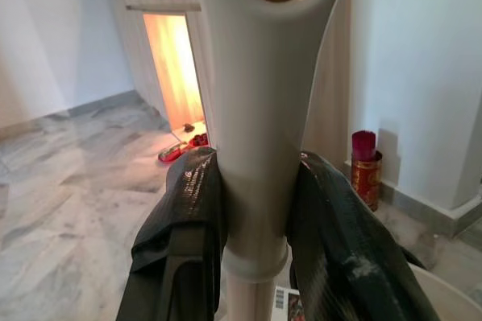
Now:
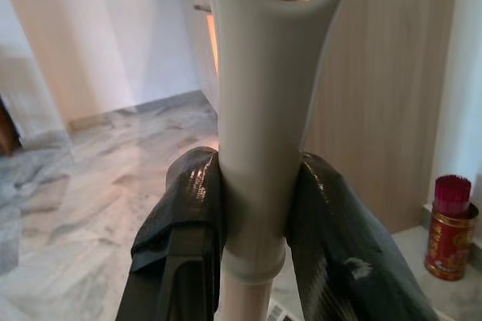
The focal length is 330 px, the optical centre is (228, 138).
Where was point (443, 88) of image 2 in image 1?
[350, 65]
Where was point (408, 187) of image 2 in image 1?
[332, 146]
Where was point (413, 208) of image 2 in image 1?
[337, 163]
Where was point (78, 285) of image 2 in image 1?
[48, 278]
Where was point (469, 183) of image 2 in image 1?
[374, 134]
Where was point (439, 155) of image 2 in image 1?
[352, 118]
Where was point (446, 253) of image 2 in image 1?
[364, 191]
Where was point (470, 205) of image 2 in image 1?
[376, 152]
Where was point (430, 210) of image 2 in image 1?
[349, 163]
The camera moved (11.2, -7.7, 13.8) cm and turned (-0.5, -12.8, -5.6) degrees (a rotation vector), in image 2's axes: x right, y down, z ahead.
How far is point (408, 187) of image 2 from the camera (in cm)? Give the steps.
Match in image 1: (332, 146)
Lens distortion: small
Without the rotation = (332, 146) rotated by (0.5, 12.8, 5.6) degrees = (419, 159)
Parallax in y = 159 − 187 = -28 px
Pixels from centre = 159 − 138 = 21 px
Depth = (focal length × move down − pixels from centre × move ahead) / parallax = (330 × (-7.7) − 21 × 13.8) / (-28) = (-2541 − 289.8) / (-28) = -2830.8 / (-28) = 101.1 cm
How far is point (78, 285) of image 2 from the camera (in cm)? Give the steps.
Match in image 1: (48, 278)
Lens distortion: small
Without the rotation = (48, 278) rotated by (0.5, 12.8, 5.6) degrees = (124, 249)
Parallax in x = 124 − 78 = 46 px
Pixels from centre = 124 − 228 = -104 px
Depth = (focal length × move right − pixels from centre × move ahead) / parallax = (330 × 11.2 − (-104) × 13.8) / 46 = (3696 − (-1435.2)) / 46 = 5131.2 / 46 = 111.5 cm
